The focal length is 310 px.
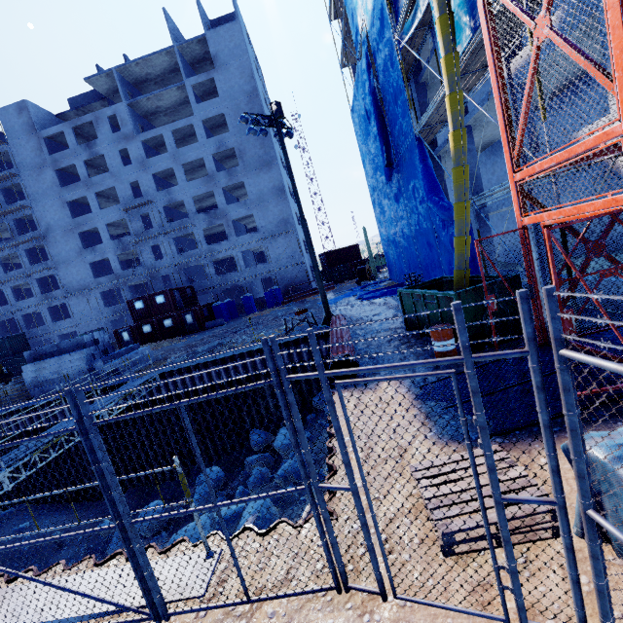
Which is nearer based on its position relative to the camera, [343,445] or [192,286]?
[343,445]

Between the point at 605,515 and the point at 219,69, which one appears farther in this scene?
the point at 219,69

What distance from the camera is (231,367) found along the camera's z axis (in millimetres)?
16500

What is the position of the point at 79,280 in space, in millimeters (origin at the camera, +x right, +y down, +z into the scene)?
(-30837, -4073, 41375)

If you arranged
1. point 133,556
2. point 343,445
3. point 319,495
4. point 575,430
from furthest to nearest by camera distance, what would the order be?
point 133,556
point 319,495
point 343,445
point 575,430

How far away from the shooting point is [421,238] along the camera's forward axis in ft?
56.7

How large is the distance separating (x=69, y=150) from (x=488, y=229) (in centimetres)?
4832

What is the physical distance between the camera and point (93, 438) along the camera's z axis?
3055 mm

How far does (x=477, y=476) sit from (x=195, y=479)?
18227 millimetres

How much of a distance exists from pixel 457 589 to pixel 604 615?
99 centimetres

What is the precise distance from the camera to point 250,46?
41156 mm

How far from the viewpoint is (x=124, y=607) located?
3371mm

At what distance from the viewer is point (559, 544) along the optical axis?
9.88ft

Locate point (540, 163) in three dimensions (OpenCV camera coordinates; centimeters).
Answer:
(409, -265, 555)

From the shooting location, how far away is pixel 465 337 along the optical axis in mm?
2150

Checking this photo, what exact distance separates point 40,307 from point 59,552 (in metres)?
38.3

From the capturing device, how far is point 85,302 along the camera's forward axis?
41781mm

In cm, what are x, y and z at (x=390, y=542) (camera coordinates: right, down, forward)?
(91, 265, 358)

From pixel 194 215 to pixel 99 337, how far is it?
948 inches

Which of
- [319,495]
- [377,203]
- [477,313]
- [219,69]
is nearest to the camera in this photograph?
[319,495]

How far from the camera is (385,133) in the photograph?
18141 millimetres

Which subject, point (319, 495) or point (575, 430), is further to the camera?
point (319, 495)

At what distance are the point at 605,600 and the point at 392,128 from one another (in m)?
19.6
